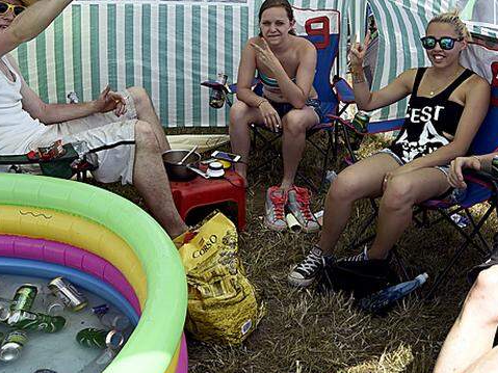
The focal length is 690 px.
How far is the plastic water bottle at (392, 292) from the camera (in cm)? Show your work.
Edges: (358, 308), (428, 275)
True size ≈ 34.3 cm
Apparent size = √((428 − 358)² + (308 − 275)²) = 77 px
Distance from the camera = focal length × true size ÷ apparent size = 690 × 34.3 ÷ 77 = 307.4 cm
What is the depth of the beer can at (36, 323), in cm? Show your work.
Edges: (7, 320), (65, 325)
True size ≈ 23.5 cm
Apparent size = √((65 − 7)² + (325 − 320)²) = 58 px
Distance from the camera = focal length × true size ÷ apparent size = 690 × 23.5 ÷ 58 = 279.6 cm
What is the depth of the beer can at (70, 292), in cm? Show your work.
Edges: (53, 278), (83, 310)
True size ≈ 18.9 cm
Apparent size = √((83 − 53)² + (310 − 278)²) = 44 px
Distance from the camera = focal length × true size ÷ apparent size = 690 × 18.9 ÷ 44 = 296.4 cm
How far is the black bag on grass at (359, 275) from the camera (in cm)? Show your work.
Edges: (322, 272), (399, 279)
True size ≈ 35.9 cm
Apparent size = √((399 − 322)² + (279 − 272)²) = 77 px
Distance from the camera = focal length × true size ÷ apparent size = 690 × 35.9 ÷ 77 = 321.7 cm
